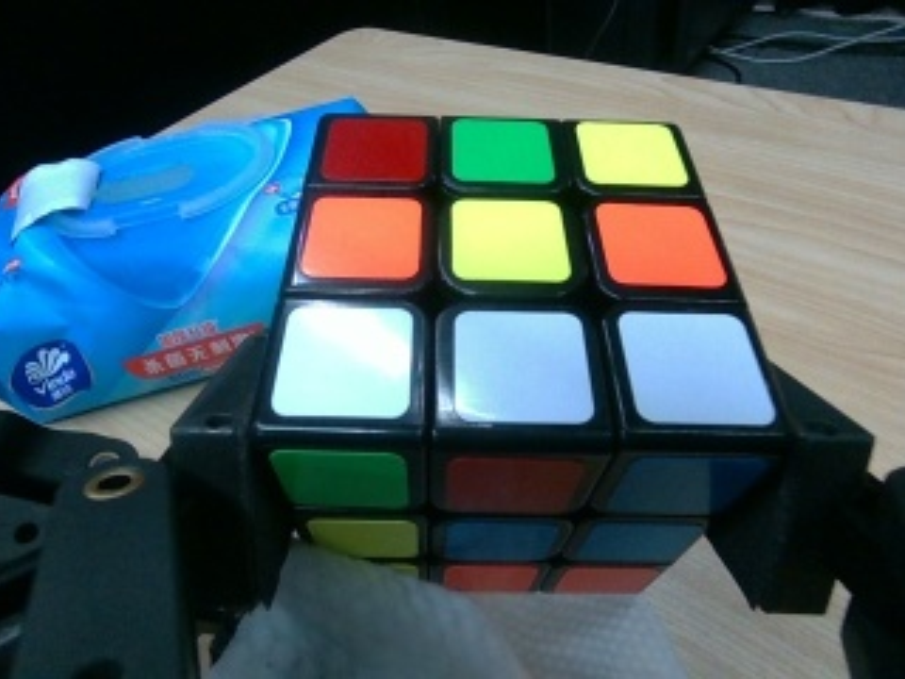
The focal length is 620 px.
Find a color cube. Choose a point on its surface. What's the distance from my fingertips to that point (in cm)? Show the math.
Where the fingertips would meet: at (474, 374), depth ≈ 11.2 cm
Color cube: at (521, 414), depth ≈ 6.7 cm
Ahead = object depth − fingertip depth = 6.7 − 11.2 = -4.5 cm
Right of the fingertips ≈ 0.2 cm
Down from the fingertips ≈ 0.2 cm
Straight-line distance = √(ahead² + right² + down²) = √((-4.5)² + 0.2² + 0.2²) = 4.5 cm
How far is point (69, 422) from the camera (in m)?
0.28
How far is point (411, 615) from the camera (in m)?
0.09
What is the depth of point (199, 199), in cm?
25.3
